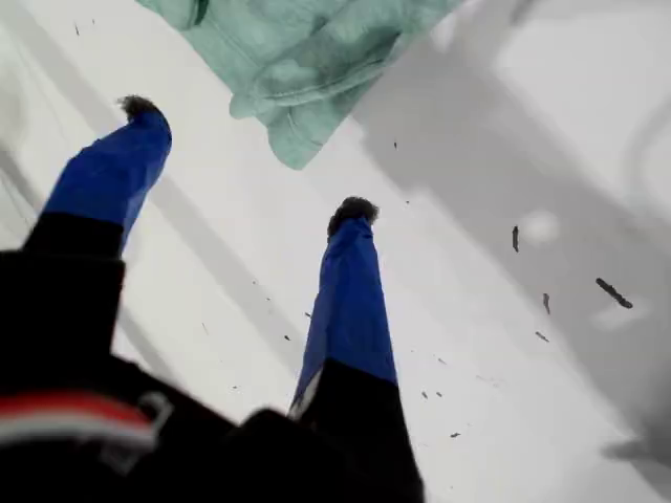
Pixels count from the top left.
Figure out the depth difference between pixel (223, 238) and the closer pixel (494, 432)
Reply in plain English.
By about 7.2 cm.
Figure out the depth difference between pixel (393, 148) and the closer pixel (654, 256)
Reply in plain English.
By about 4.3 cm.
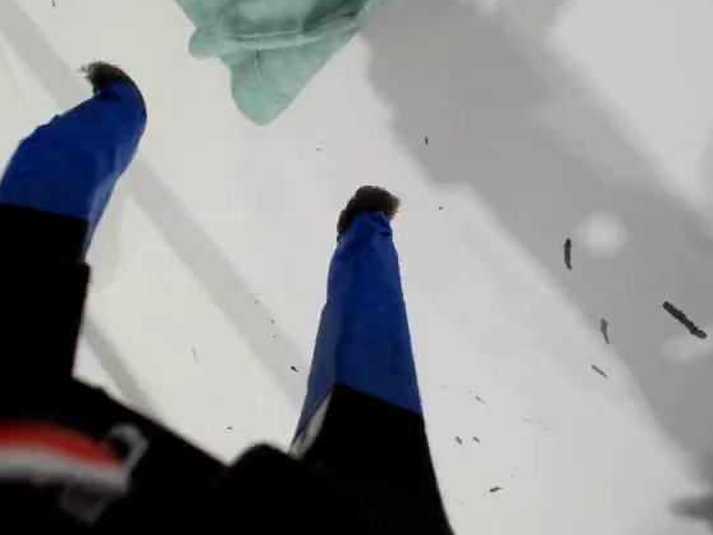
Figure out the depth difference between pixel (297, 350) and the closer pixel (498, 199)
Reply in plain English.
By about 10.6 cm.
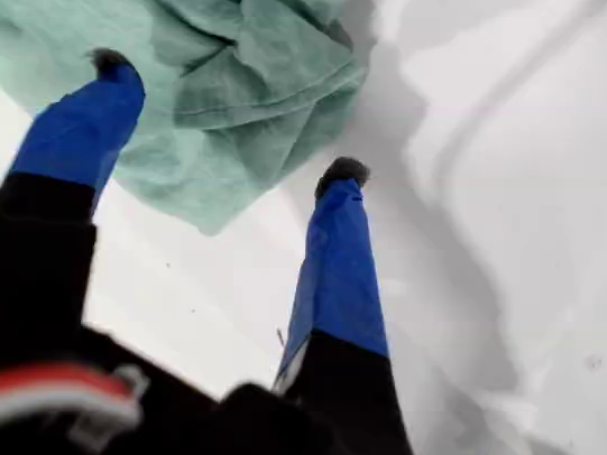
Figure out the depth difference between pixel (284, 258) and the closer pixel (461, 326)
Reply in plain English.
By about 3.7 cm.
